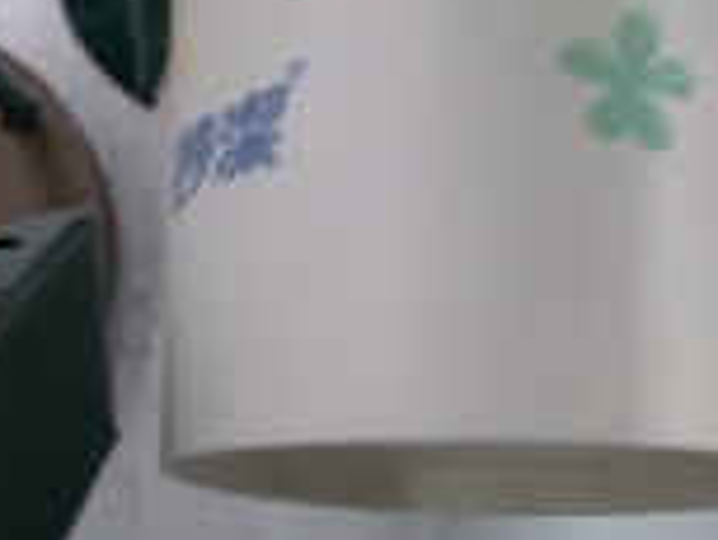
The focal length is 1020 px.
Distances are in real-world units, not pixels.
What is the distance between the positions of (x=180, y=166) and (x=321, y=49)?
0.054 ft

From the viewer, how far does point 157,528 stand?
0.195 m

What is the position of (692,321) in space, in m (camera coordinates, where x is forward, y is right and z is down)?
(0.065, 0.021, 0.003)

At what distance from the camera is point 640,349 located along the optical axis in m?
0.064

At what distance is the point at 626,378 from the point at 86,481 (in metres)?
0.059

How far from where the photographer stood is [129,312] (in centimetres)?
20.8

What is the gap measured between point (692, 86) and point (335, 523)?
14.3 centimetres

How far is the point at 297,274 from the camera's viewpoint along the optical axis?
0.067 metres

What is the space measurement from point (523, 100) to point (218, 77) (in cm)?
2.3

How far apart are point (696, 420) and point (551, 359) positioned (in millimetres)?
11

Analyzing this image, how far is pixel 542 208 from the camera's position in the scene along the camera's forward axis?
0.064 m

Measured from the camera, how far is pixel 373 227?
0.065 meters

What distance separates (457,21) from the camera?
2.59 inches

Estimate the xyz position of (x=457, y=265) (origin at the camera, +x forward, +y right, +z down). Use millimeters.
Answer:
(64, 6, 0)

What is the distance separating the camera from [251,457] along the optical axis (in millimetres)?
75

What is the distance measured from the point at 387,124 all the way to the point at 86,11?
1.76 inches

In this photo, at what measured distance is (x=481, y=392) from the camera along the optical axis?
63mm

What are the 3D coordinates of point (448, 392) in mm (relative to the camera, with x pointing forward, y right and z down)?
(63, 6, 8)
